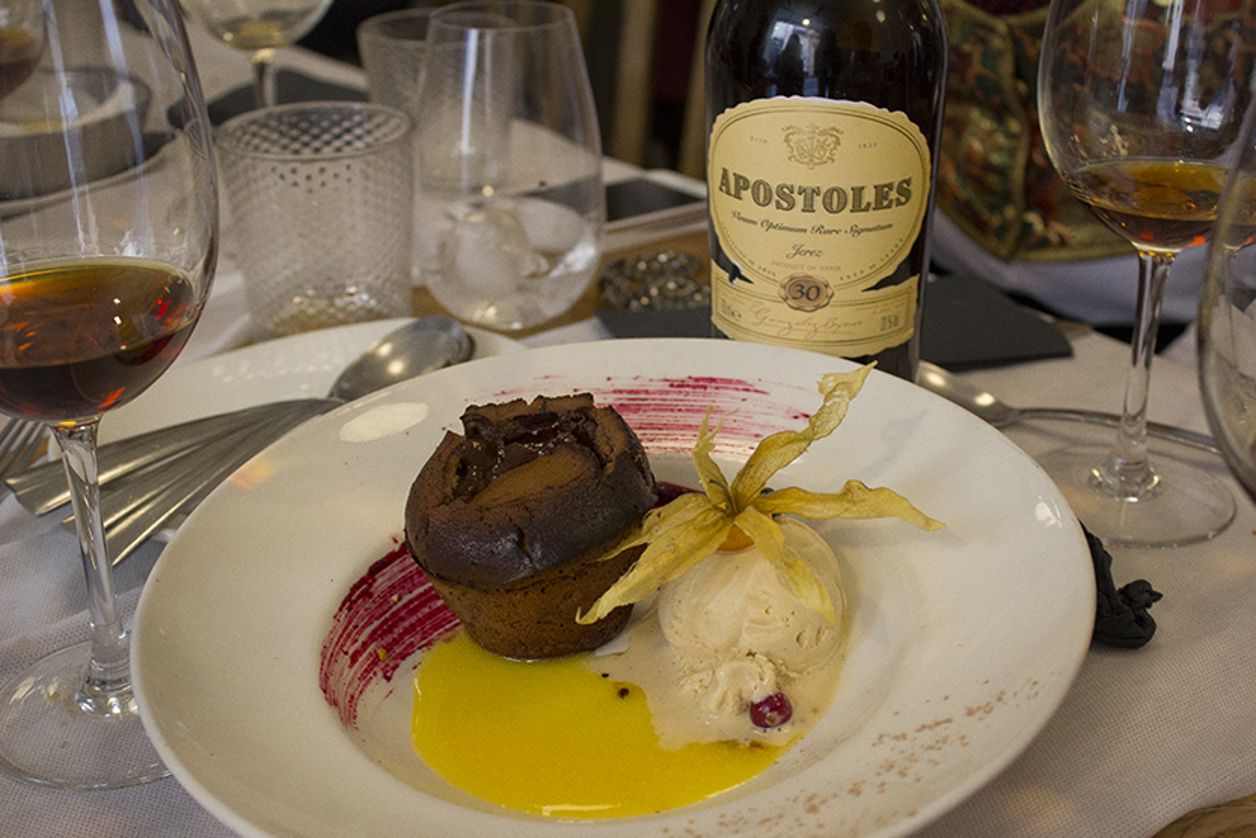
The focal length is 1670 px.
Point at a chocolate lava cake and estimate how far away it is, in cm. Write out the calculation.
Location: (529, 520)
Edge pixels: (496, 653), (566, 397)
Size in pixels = √((566 - 496)² + (653 - 397)²) = 265 px
True size ≈ 7.2 cm
Depth = focal length · true size / size in pixels = 1670 · 7.2 / 265 = 45.4 cm
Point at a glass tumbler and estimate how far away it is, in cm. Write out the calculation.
Location: (318, 214)
Edge pixels: (309, 103), (327, 326)
Size in pixels = √((327 - 309)² + (326 - 103)²) = 224 px
True size ≈ 9.0 cm
Depth = focal length · true size / size in pixels = 1670 · 9.0 / 224 = 67.1 cm
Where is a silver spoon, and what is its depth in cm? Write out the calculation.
Location: (1015, 415)
Edge pixels: (915, 382), (1217, 451)
Size in pixels = √((1217 - 915)² + (451 - 382)²) = 310 px
True size ≈ 10.9 cm
Depth = focal length · true size / size in pixels = 1670 · 10.9 / 310 = 58.7 cm
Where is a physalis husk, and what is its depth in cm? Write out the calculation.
Location: (751, 510)
Edge pixels: (576, 618), (872, 365)
Size in pixels = √((872 - 576)² + (618 - 365)²) = 389 px
True size ≈ 10.6 cm
Depth = focal length · true size / size in pixels = 1670 · 10.6 / 389 = 45.5 cm
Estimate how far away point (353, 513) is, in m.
0.486
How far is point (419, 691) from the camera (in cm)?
45.1
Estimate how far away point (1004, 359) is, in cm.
62.8
